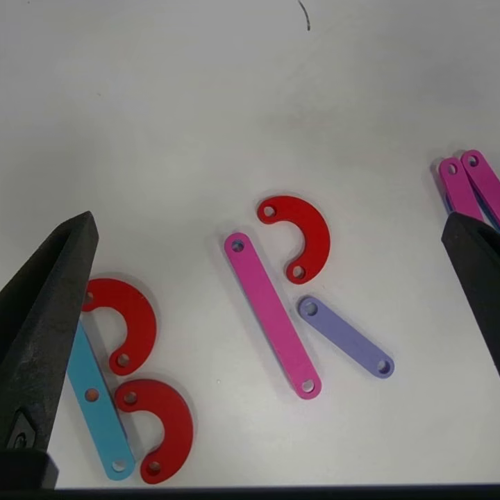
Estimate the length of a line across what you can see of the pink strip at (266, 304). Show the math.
Physical size ≈ 13.2 cm
Opposite edges: (231, 234), (313, 397)
Apparent size = √((313 - 231)² + (397 - 234)²) = 182 px
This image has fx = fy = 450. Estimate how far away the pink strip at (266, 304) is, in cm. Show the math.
Distance = focal length · physical size / apparent size = 450 · 13.2 / 182 = 32.6 cm
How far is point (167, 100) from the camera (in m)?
0.345
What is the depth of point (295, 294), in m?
0.341
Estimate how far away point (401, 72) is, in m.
0.372
